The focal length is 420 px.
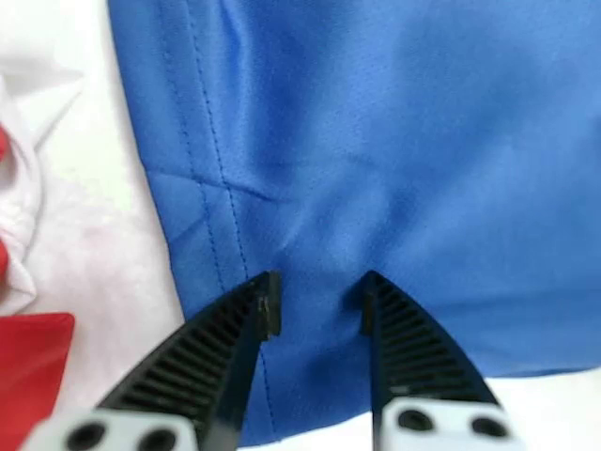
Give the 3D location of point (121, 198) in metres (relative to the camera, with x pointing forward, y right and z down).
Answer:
(0.125, -0.053, -0.008)

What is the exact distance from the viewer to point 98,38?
0.115 m

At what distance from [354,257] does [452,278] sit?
0.029 meters

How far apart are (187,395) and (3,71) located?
0.089 m

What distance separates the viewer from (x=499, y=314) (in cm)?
12.2

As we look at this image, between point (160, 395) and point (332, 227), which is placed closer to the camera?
point (160, 395)

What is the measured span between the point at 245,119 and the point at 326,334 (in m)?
0.066

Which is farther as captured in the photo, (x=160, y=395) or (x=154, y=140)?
(x=154, y=140)

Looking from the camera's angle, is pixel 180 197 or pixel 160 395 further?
pixel 180 197

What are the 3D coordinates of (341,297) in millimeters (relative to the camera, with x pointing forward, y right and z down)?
(123, 12, 21)

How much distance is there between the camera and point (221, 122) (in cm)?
11.3

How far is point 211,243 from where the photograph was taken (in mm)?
119

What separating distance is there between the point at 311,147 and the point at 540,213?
6.5 cm

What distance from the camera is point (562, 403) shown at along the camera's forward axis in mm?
131

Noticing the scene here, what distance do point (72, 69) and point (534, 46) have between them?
0.122 metres

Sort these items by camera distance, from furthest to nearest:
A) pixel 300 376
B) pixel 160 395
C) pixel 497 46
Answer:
pixel 300 376 > pixel 497 46 > pixel 160 395

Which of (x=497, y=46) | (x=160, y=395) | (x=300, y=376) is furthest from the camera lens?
(x=300, y=376)

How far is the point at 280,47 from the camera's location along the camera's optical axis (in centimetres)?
10.9

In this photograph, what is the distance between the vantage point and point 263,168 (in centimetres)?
11.5

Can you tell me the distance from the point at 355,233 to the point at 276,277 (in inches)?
0.99

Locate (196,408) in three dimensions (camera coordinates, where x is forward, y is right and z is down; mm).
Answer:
(80, -20, 35)

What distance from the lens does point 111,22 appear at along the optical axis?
0.372 feet

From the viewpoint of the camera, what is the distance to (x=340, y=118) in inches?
4.43
